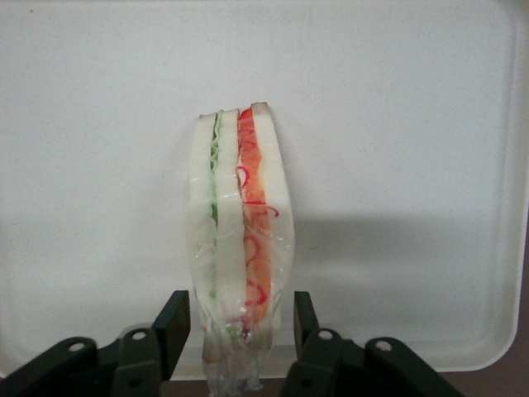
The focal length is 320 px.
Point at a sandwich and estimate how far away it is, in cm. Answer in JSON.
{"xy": [240, 223], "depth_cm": 15.7}
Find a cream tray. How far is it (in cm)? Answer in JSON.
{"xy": [397, 124], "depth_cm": 21.6}
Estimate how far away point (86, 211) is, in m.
0.220
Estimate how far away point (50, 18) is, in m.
0.203
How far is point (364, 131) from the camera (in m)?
0.216
